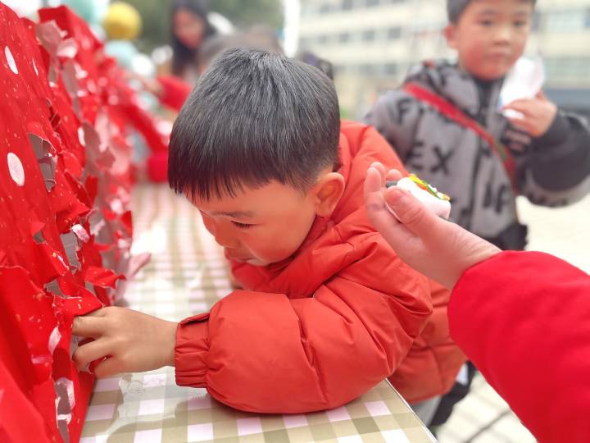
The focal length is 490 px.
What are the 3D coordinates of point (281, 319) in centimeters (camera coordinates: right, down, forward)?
(-1, 9, 45)

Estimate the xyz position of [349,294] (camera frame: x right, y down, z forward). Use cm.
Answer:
(5, 7, 48)

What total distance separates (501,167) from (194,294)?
0.58 metres

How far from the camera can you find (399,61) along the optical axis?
7.77 feet

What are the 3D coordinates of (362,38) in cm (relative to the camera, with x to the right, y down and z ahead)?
(40, -107, 287)

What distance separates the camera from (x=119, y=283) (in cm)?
60

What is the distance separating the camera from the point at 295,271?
522mm

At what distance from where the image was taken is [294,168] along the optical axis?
19.1 inches

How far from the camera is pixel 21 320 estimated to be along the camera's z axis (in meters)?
0.33

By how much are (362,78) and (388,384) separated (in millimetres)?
2372

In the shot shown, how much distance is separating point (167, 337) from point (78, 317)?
3.2 inches

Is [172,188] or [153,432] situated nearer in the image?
[153,432]

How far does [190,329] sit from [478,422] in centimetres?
82

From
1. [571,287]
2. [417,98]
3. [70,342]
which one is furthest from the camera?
[417,98]

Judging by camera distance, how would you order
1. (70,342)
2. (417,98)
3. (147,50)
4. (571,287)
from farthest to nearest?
1. (147,50)
2. (417,98)
3. (70,342)
4. (571,287)

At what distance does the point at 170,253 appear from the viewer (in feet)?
2.83

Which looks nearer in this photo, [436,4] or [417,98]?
[417,98]

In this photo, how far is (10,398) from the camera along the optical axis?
0.96ft

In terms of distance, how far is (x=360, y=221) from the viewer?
1.70 feet

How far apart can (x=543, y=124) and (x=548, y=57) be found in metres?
0.73

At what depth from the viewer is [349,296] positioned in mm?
475

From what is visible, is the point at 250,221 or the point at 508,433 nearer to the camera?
the point at 250,221

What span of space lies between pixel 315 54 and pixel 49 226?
0.64 metres
